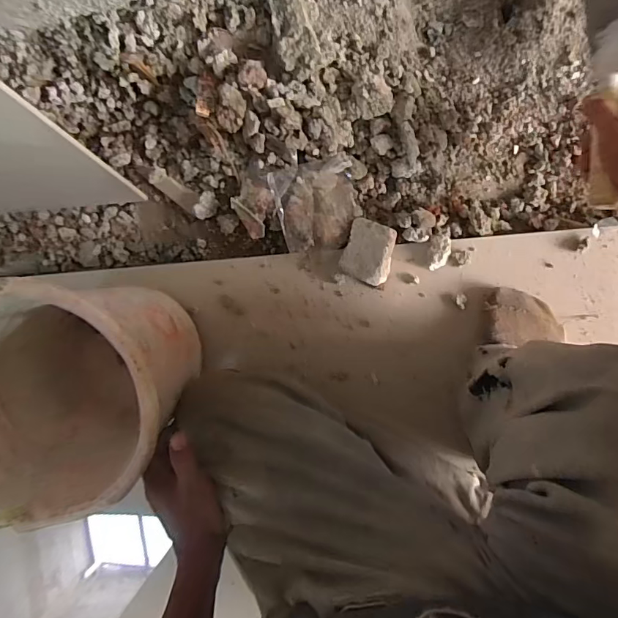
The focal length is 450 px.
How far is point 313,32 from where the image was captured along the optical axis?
1.643 ft

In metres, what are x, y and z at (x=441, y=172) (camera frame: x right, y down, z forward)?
(0.173, -0.178, 0.544)

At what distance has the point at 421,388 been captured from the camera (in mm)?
605

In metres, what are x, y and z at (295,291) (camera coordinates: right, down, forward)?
(-0.014, -0.026, 0.605)

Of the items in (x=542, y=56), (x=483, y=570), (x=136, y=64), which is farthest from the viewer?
(x=136, y=64)

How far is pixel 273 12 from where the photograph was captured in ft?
1.687

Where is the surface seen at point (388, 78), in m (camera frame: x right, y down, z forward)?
(0.100, -0.289, 0.518)

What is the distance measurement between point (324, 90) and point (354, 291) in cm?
25.7

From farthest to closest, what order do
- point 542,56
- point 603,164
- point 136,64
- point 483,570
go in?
point 136,64 > point 542,56 > point 603,164 > point 483,570

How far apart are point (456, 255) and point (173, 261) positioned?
403mm

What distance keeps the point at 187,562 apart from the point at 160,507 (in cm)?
5.9

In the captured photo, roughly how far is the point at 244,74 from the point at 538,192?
38.9cm

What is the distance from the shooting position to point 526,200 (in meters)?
0.526

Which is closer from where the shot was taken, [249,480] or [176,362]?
[249,480]

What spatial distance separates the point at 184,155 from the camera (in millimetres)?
622

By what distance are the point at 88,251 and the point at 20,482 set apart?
29.9cm

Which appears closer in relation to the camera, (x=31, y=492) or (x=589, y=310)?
(x=589, y=310)

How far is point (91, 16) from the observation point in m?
0.581

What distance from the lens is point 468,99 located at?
524 mm

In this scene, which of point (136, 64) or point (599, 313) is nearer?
point (599, 313)

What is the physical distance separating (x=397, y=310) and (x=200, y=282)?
0.902 ft

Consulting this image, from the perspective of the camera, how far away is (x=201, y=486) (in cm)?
49.7

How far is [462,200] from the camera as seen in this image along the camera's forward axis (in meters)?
0.549
